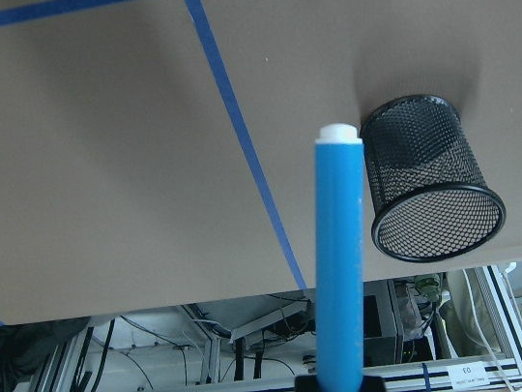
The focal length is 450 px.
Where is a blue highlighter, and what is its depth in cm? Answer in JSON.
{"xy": [338, 256], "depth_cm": 12.0}
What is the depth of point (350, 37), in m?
0.306
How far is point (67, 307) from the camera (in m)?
0.565
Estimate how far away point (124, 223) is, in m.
0.445
